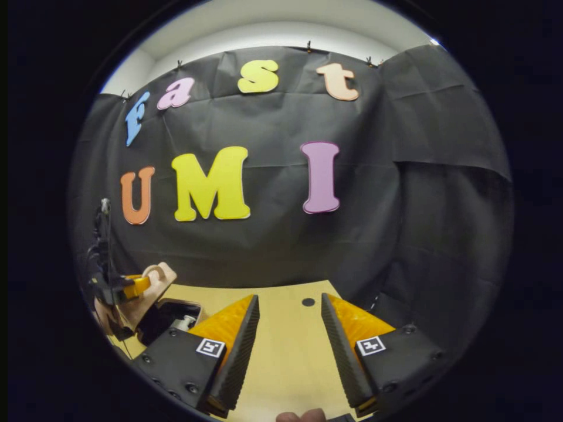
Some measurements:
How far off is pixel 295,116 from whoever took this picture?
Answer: Around 730 mm.
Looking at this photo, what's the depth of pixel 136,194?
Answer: Its depth is about 711 mm.
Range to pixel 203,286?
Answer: Depth: 794 mm.
